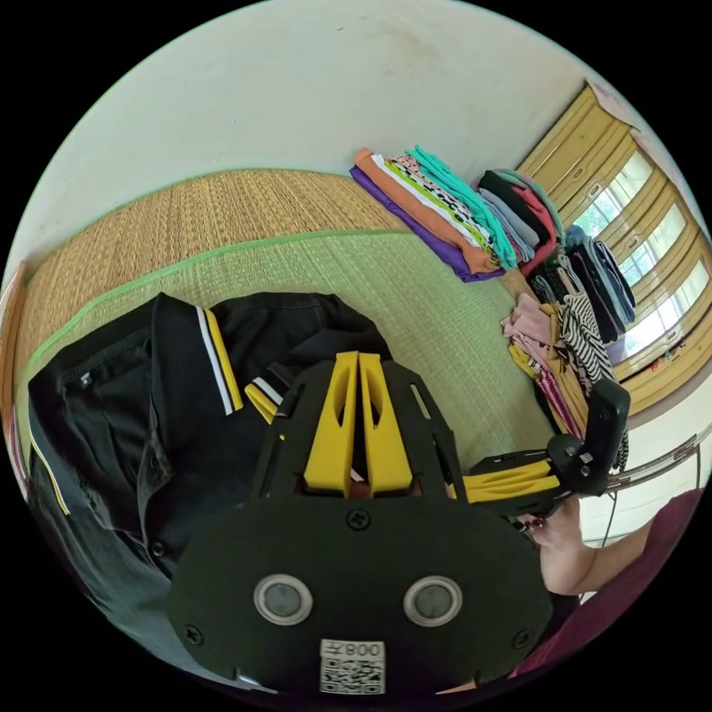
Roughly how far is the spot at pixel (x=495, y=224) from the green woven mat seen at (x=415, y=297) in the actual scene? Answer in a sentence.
Measured point to point, the spot at pixel (x=495, y=224) and the green woven mat seen at (x=415, y=297) are 33.2 cm apart.
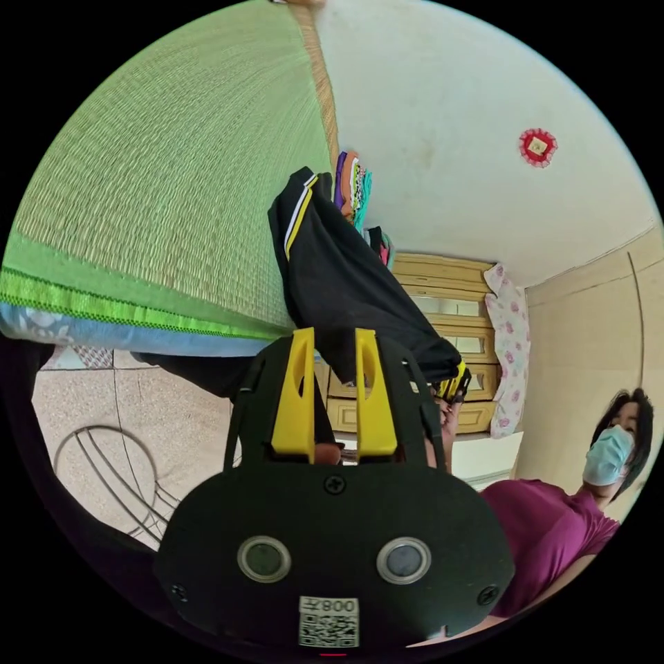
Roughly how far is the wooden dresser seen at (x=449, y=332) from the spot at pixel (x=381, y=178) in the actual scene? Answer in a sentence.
Measured point to point, the wooden dresser seen at (x=449, y=332) and the spot at pixel (x=381, y=178) are 175.5 cm apart.
